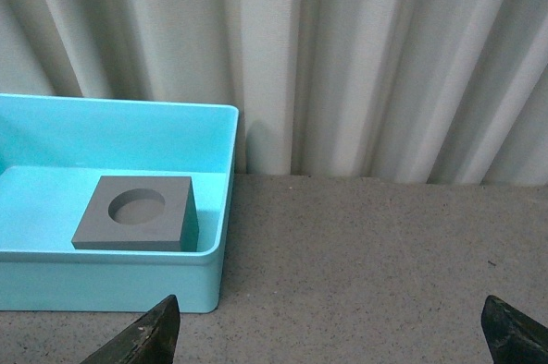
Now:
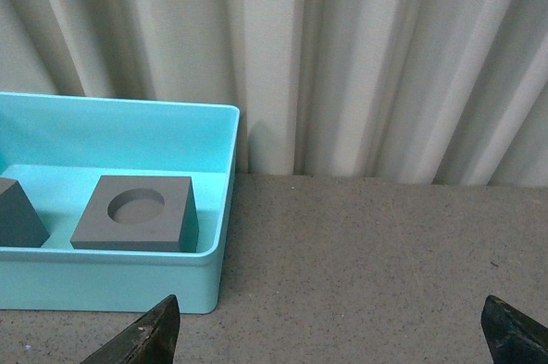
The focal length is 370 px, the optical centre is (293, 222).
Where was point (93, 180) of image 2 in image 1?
[93, 181]
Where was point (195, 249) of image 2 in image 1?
[196, 249]
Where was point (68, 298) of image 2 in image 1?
[66, 299]
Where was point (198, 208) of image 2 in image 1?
[198, 208]
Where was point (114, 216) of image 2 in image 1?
[114, 217]
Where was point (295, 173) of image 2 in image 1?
[293, 173]
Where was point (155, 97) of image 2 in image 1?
[153, 97]
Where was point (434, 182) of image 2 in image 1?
[429, 181]
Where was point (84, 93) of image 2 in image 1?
[82, 94]
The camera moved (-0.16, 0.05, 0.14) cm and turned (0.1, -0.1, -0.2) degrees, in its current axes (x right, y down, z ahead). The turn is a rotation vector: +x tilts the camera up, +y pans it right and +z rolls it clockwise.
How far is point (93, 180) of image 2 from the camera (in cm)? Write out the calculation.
Same point in image 1: (93, 181)
Lens distortion: small
Corrected for the turn = (93, 181) rotated by (-0.1, 0.1, 0.2) degrees = (94, 181)
Parallax in x = 94 - 93 = 1 px, too small to triangulate
Depth ≈ 48.2 cm
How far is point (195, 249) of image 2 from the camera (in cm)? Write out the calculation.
Same point in image 1: (196, 249)
Lens distortion: small
Corrected for the turn = (196, 249) rotated by (-0.1, 0.1, 0.2) degrees = (197, 249)
Parallax in x = 197 - 195 = 2 px, too small to triangulate
Depth ≈ 40.1 cm
